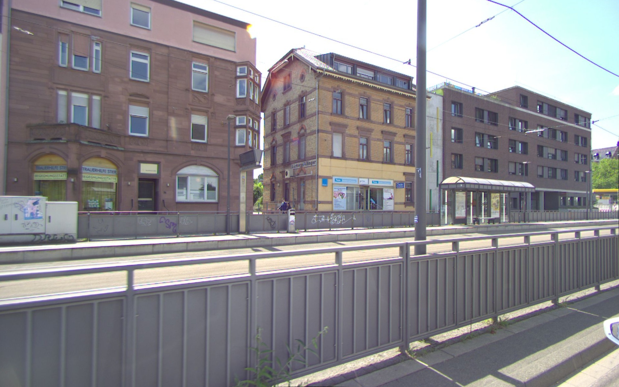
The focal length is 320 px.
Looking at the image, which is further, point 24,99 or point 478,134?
point 478,134

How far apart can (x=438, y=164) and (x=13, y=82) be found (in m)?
35.9

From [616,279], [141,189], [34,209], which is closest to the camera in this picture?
[616,279]

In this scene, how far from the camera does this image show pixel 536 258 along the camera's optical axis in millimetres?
4012

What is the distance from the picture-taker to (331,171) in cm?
2784

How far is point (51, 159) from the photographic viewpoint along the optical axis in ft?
57.0

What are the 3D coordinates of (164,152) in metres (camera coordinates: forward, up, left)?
(20.88, 2.75, 9.70)

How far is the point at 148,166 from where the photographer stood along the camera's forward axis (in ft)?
67.2

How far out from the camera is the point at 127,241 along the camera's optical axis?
31.1 feet

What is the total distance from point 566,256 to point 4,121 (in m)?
23.9

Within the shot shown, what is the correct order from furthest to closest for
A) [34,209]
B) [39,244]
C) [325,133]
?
[325,133] > [34,209] > [39,244]

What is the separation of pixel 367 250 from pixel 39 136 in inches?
739

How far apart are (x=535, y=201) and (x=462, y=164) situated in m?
24.6

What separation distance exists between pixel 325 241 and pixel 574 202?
61.4 m

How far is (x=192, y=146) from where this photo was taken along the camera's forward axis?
2180cm

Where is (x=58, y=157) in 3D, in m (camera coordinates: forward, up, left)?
(17.44, 2.03, 13.93)

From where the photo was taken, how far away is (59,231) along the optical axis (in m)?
9.75

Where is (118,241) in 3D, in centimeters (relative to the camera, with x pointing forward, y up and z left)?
(937, -129, 570)

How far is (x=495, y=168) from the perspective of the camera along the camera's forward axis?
41089 millimetres

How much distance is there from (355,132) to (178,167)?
15.6m

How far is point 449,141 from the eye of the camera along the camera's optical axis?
3625 cm

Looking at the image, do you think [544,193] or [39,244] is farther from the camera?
[544,193]

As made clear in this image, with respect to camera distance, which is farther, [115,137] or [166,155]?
[166,155]
